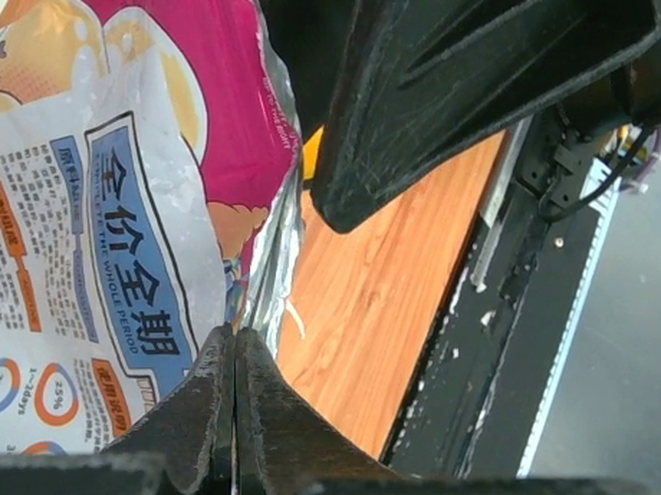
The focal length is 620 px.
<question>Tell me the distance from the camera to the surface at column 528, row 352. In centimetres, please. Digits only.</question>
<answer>56</answer>
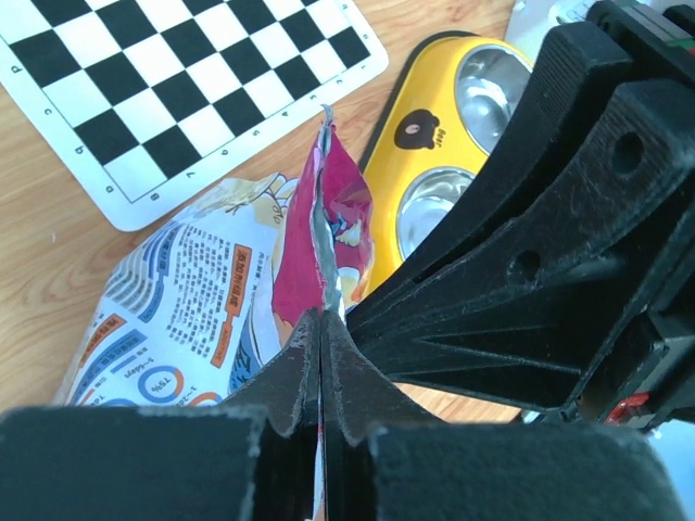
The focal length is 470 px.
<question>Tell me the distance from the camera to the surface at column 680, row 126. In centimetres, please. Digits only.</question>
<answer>8</answer>
